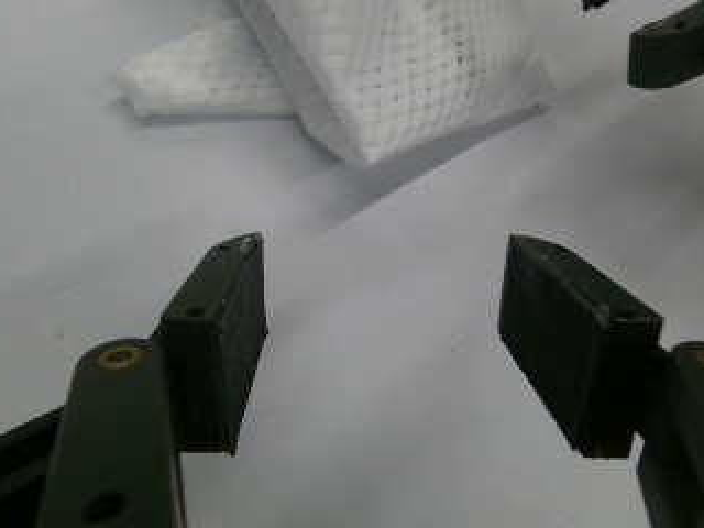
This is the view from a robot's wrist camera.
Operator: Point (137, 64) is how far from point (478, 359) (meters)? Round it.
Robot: 0.15
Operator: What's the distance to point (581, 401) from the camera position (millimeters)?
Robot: 73
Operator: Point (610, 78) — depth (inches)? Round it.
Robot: 10
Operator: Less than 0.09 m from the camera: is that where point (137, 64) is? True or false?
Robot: False
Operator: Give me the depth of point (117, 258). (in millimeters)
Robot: 133
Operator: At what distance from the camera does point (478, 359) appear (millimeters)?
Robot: 162
